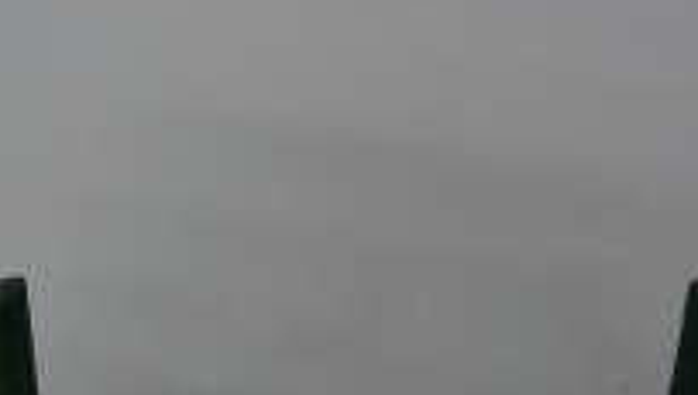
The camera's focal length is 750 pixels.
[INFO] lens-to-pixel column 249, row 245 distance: 5.8 inches
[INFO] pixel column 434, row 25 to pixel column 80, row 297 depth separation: 2.1 inches
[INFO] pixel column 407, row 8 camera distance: 7.7 inches
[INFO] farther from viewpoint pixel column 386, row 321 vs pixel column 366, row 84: Pixel column 366, row 84
